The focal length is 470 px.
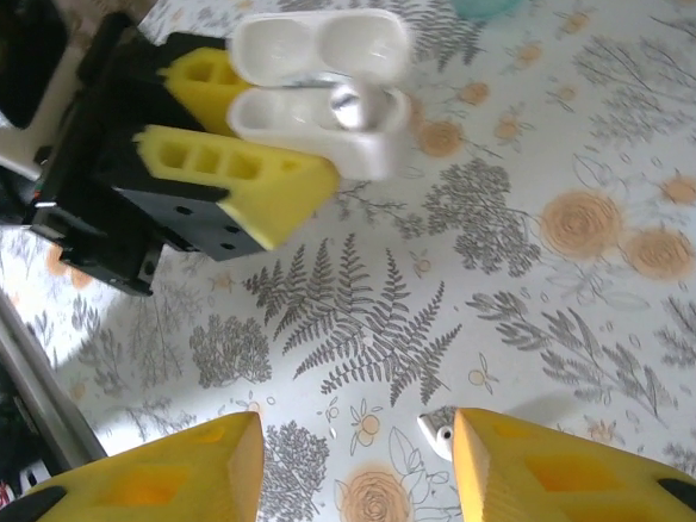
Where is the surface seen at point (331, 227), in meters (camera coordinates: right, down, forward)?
(-0.011, -0.024, 0.326)

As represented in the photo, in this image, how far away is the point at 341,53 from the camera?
0.14 meters

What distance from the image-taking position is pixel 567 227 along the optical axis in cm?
26.3

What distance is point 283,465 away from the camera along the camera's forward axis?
0.28 metres

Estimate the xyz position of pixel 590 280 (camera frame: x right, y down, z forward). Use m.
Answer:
(0.132, 0.011, 0.250)

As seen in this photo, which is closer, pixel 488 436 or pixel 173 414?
pixel 488 436

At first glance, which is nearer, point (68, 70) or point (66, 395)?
point (68, 70)

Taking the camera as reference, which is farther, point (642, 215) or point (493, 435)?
point (642, 215)

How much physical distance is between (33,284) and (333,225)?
1.012ft

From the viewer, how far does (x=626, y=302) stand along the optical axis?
240 millimetres

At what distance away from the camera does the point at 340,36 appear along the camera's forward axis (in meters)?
0.14

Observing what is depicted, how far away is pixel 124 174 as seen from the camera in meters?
0.15

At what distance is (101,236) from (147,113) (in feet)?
0.16

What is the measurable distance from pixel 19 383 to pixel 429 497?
14.23 inches

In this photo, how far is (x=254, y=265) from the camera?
34.2cm

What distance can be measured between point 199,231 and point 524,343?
181 mm

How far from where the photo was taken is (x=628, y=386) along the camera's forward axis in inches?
8.96

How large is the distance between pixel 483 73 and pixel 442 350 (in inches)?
7.57

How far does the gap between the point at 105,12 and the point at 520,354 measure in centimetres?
60.5

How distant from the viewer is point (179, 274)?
36.8cm

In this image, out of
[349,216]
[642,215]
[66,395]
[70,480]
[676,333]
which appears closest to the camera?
[70,480]

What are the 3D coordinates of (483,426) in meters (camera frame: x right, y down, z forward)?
(0.024, 0.029, 0.081)

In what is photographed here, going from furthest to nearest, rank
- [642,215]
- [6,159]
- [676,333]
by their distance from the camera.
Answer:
[642,215] → [676,333] → [6,159]
